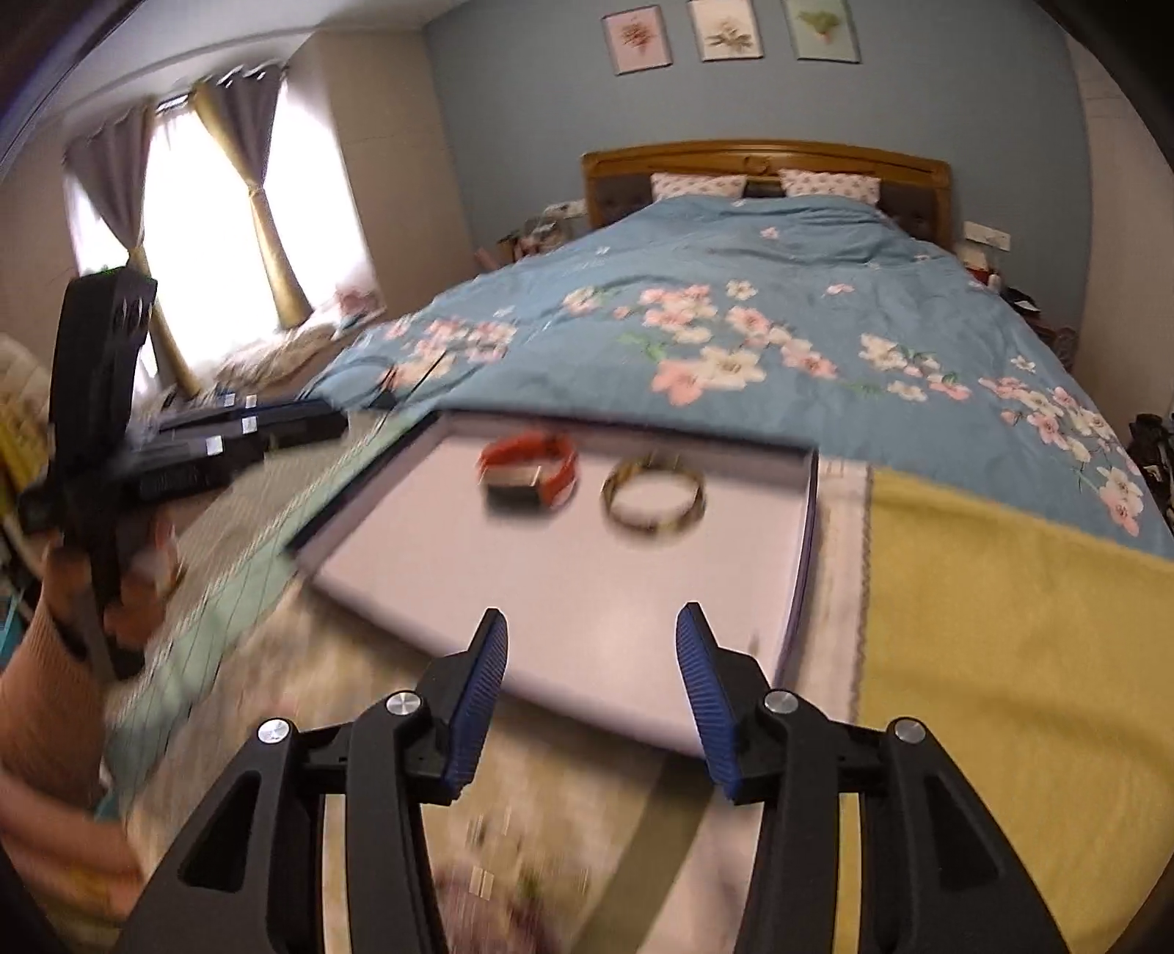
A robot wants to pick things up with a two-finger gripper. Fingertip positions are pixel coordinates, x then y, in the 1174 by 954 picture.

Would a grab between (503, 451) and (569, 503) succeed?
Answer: Yes

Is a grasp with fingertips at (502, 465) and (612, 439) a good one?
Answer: No

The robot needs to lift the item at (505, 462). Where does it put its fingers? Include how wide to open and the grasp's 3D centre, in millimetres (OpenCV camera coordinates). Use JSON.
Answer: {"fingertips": [[473, 488], [588, 460]], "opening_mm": 82, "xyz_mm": [-40, -23, 306]}

